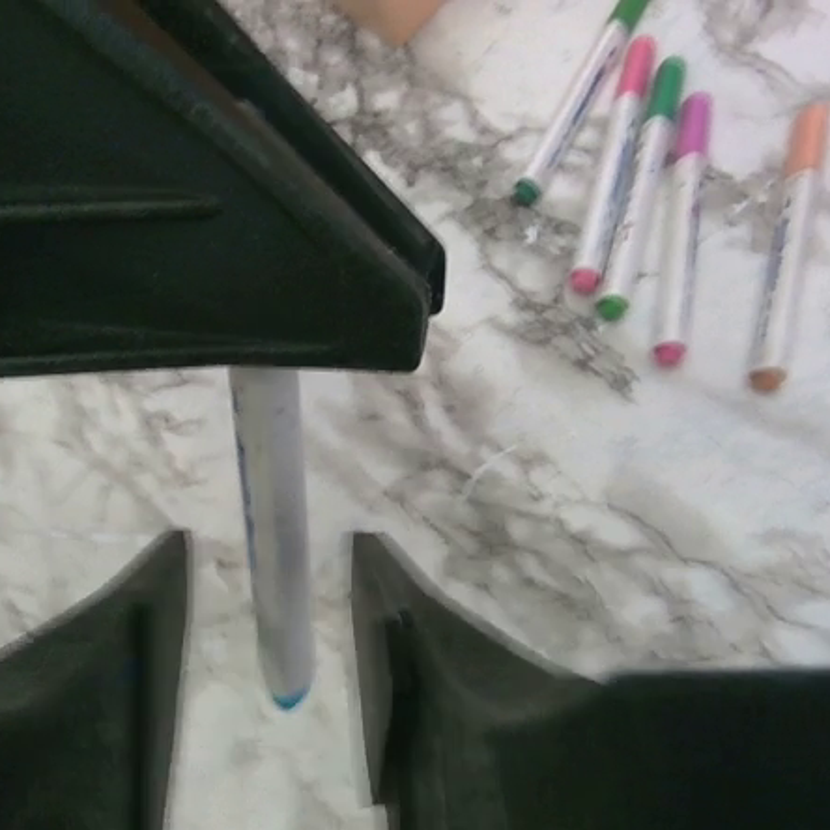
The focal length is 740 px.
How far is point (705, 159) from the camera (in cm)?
32.2
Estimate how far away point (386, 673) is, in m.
0.09
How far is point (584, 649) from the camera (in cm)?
30.2
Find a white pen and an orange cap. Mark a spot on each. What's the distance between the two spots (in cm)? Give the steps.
White pen: pixel (629, 253), depth ≈ 31.8 cm
Orange cap: pixel (808, 144), depth ≈ 30.1 cm
Offset across the image ≈ 8.0 cm
Depth offset = 31.8 - 30.1 = 1.7 cm
Straight-line distance = sqrt(offset across the image^2 + depth offset^2) = sqrt(8.0^2 + 1.7^2) = 8.2 cm
